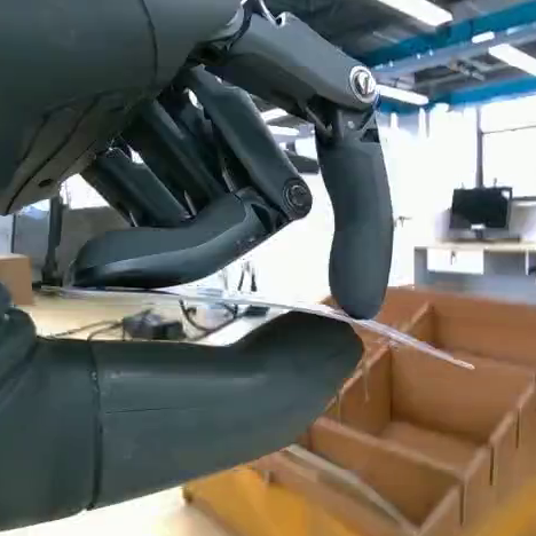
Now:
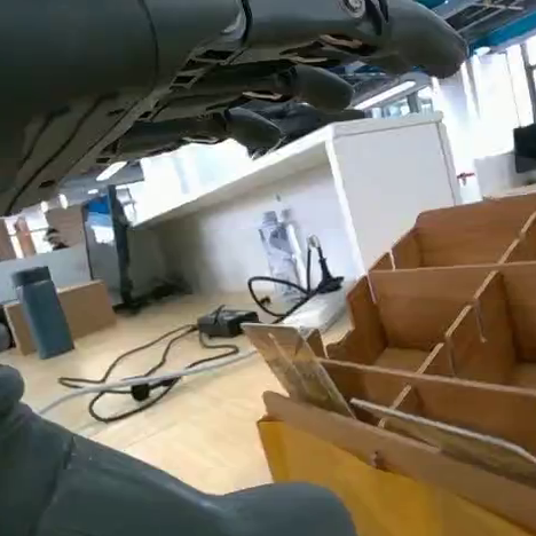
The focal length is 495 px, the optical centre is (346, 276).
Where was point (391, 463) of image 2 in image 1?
[280, 481]
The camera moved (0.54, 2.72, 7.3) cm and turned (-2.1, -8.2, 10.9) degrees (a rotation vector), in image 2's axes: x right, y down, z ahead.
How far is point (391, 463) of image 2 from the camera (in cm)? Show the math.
In image 1: (280, 481)
Lens distortion: small
Without the rotation = (280, 481) rotated by (2.1, 8.2, -10.9) degrees = (389, 461)
Parallax in x = 389 - 391 = -2 px, too small to triangulate
Depth by eye ≈ 18.9 cm
